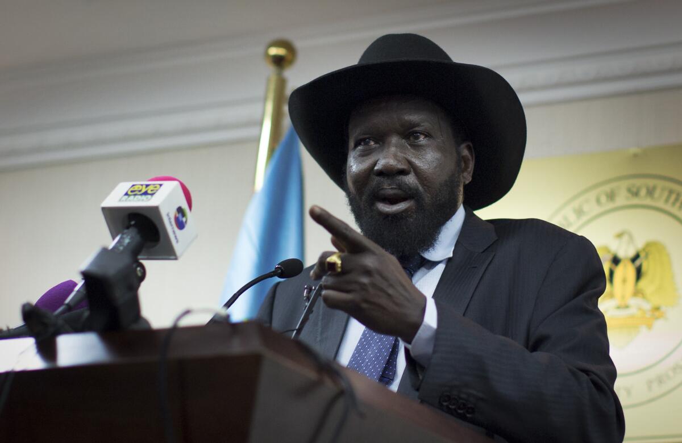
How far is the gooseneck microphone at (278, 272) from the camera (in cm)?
243.7
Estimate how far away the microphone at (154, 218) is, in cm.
223.9
